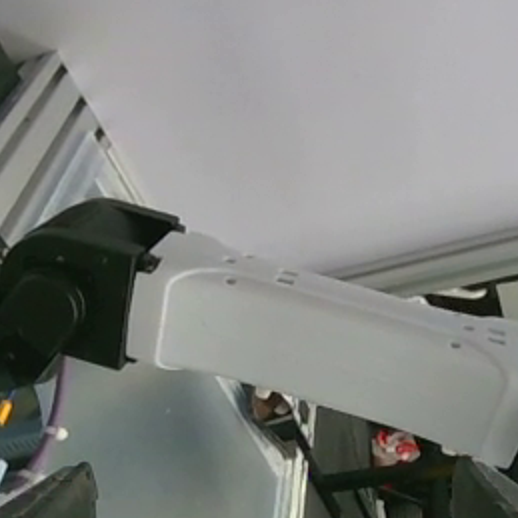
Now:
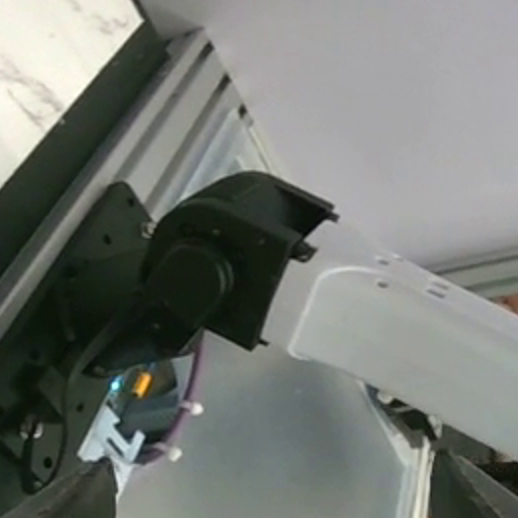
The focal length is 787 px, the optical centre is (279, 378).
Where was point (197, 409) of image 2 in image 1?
[61, 433]
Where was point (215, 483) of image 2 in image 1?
hidden
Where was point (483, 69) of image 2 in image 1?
[330, 94]
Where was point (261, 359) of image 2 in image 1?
[128, 378]
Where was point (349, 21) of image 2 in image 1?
[200, 47]
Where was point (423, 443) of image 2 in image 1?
[295, 453]
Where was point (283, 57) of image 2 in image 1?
[137, 80]
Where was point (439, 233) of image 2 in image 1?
[298, 250]
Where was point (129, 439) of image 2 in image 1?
out of view
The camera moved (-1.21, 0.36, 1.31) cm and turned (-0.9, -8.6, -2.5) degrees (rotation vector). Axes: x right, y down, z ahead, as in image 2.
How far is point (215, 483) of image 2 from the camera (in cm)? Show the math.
Match in image 1: hidden, so can't triangulate
Estimated depth: about 55.4 cm
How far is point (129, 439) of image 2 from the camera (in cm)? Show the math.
Match in image 1: out of view, so can't triangulate
Estimated depth: about 48.4 cm
